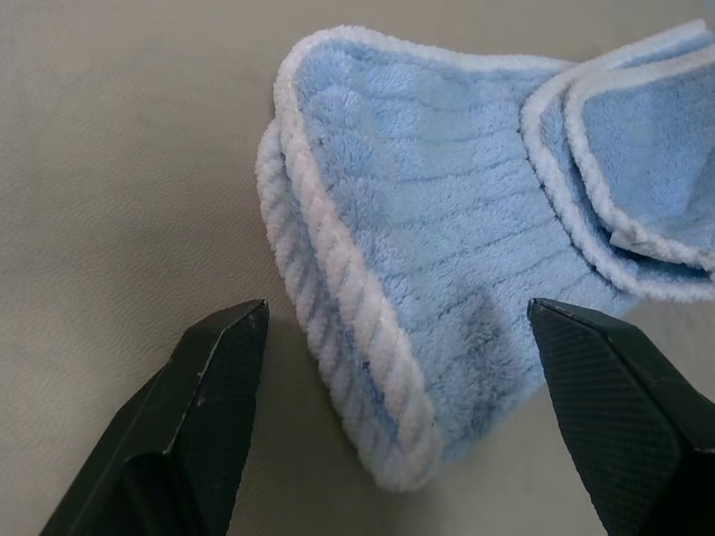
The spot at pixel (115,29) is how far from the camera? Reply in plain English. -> In camera coordinates, the spot at pixel (115,29) has a depth of 10.9 centimetres.
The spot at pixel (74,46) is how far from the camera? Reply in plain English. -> In camera coordinates, the spot at pixel (74,46) has a depth of 10.3 centimetres.
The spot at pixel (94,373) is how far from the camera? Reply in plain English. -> In camera coordinates, the spot at pixel (94,373) has a depth of 8.5 centimetres.
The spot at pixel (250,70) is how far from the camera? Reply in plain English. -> In camera coordinates, the spot at pixel (250,70) has a depth of 11.8 centimetres.
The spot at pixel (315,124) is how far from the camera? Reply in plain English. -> In camera coordinates, the spot at pixel (315,124) has a depth of 10.6 centimetres.
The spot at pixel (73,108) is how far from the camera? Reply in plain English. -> In camera coordinates, the spot at pixel (73,108) has a depth of 9.9 centimetres.
